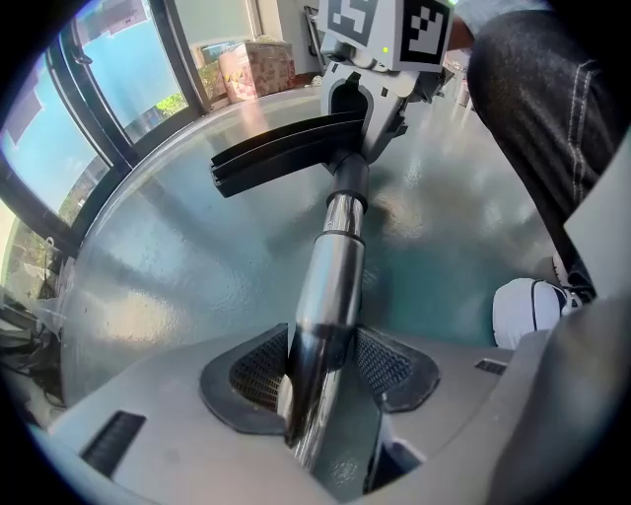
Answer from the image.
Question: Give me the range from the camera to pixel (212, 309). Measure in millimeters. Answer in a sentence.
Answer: Pixel (212, 309) is at a depth of 131 millimeters.

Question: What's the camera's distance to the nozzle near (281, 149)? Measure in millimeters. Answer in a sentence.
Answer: The depth of the nozzle near (281, 149) is 121 millimeters.

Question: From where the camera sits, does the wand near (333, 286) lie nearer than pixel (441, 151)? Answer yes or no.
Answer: yes

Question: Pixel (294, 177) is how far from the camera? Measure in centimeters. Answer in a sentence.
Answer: The range from the camera to pixel (294, 177) is 21.6 centimeters.

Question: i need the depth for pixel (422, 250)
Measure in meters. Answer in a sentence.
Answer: The range from the camera to pixel (422, 250) is 0.145 meters.

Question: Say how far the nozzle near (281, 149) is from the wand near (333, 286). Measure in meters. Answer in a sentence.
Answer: Taking depth into account, the nozzle near (281, 149) and the wand near (333, 286) are 0.129 meters apart.

